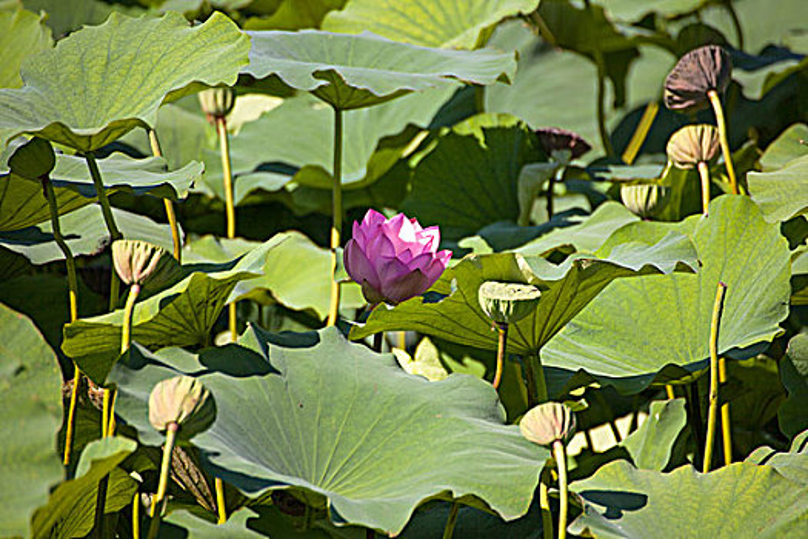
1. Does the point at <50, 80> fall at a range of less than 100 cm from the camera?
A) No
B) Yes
A
